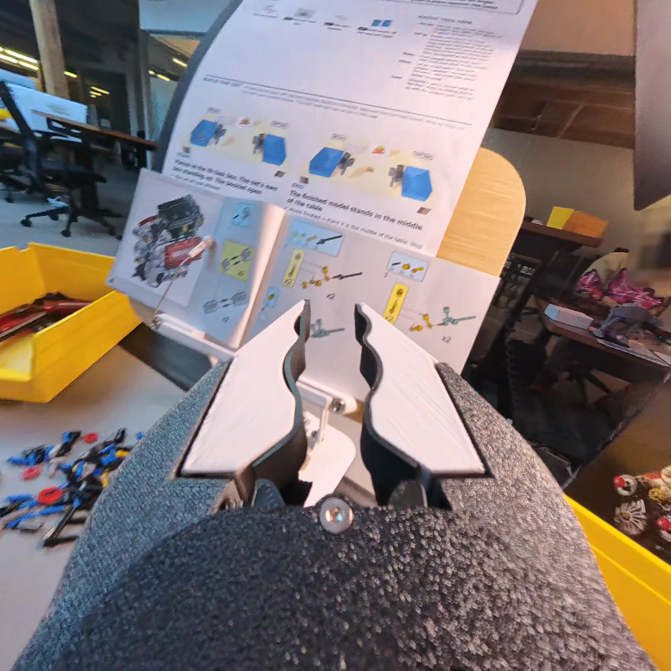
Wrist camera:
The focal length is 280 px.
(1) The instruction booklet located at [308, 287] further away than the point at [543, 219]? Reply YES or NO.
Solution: NO
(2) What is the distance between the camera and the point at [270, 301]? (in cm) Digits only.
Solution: 24.5
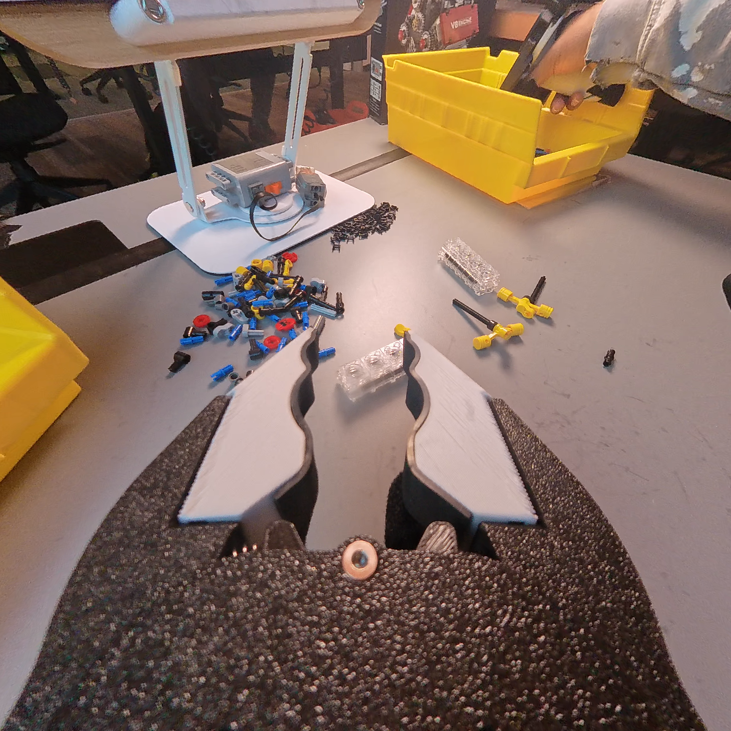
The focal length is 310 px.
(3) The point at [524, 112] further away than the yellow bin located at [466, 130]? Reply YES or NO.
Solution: NO
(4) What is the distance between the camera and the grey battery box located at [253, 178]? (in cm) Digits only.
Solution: 32.5
